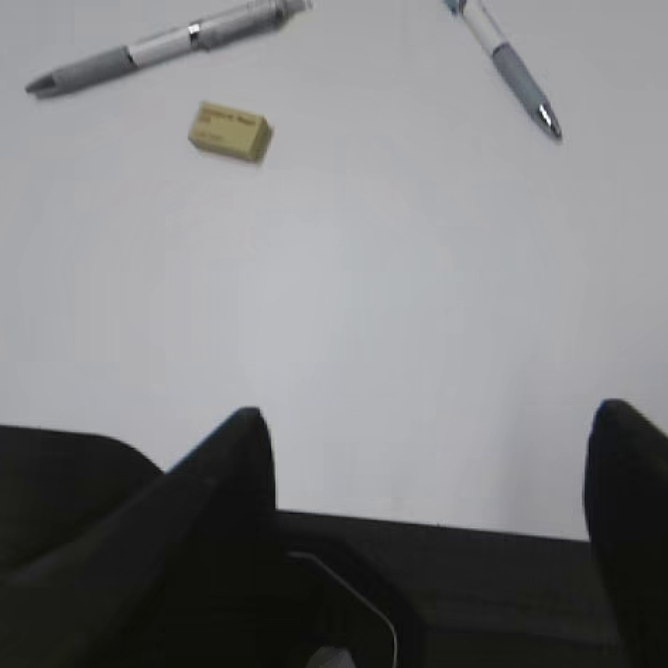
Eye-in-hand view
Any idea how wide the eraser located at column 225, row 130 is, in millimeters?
22 mm wide.
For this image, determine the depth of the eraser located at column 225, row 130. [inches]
Around 13.1 in.
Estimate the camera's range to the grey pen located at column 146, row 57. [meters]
Depth: 0.351 m.
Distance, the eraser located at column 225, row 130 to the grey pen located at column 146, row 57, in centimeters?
I'd say 6.3 cm.
